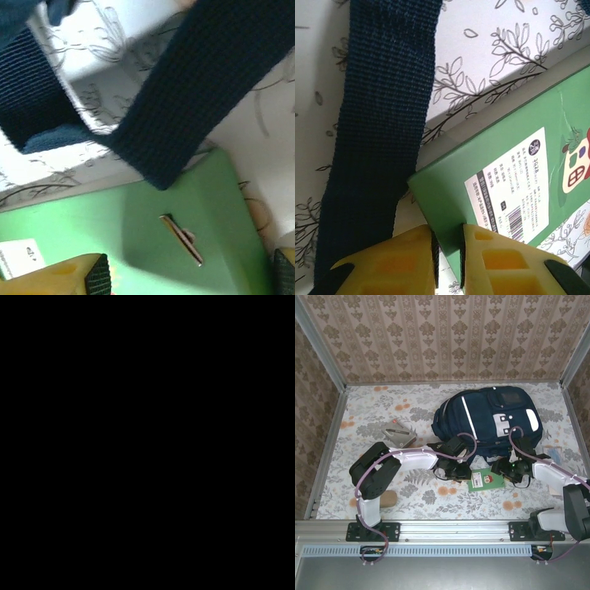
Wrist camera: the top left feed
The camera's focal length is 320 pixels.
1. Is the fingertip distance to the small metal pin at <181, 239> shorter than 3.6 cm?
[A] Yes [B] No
[A] Yes
